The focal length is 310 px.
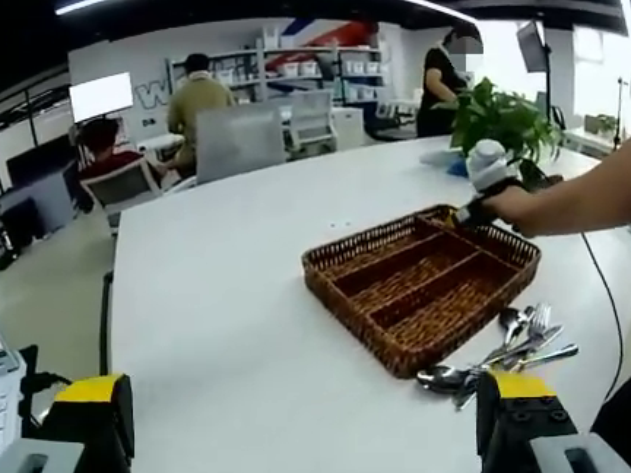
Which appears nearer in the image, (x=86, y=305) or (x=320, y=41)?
(x=86, y=305)

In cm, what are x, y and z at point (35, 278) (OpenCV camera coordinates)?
(-273.7, 38.8, 205.6)

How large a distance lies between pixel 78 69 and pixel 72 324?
5.016 m

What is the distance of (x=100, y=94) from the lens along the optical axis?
7.433 ft

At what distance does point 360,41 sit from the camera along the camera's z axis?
577.3 cm

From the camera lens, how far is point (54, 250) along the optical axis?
2.551m

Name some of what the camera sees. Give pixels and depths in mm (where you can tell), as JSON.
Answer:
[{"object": "brown wicker basket", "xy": [345, 291]}, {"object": "white table", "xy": [235, 327], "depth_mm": 409}]

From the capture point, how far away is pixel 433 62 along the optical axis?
1.519 metres

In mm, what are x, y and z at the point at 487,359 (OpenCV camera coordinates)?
(220, 152, 321)

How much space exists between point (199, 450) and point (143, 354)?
17.8 cm

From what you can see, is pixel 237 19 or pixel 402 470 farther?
pixel 237 19

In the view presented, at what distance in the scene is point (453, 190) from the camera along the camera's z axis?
83.6cm

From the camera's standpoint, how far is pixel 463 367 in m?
0.321

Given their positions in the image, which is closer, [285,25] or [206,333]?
[206,333]

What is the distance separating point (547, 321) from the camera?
14.00 inches

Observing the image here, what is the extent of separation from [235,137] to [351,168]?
743 millimetres

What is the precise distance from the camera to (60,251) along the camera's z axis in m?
2.492

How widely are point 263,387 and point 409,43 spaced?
783.3 centimetres
